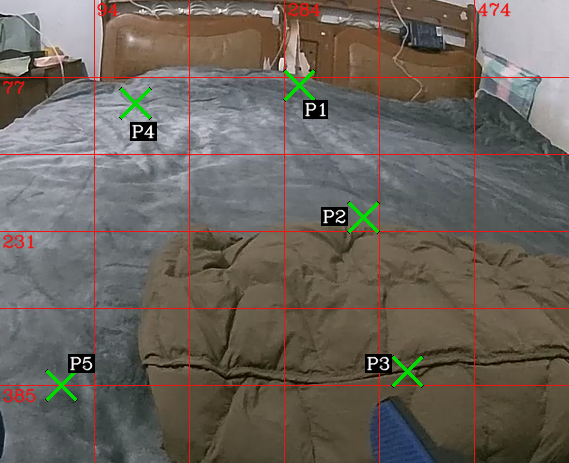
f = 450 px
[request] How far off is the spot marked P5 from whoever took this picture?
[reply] 1.2 ft.
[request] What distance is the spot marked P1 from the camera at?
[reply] 5.8 ft.
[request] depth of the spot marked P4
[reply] 4.8 ft.
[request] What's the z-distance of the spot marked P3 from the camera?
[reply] 1.1 ft.
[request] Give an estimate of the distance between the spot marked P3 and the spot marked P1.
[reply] 5.2 ft.
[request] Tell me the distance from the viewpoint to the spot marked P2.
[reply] 2.7 ft.
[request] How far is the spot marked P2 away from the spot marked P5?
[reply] 2.0 ft.
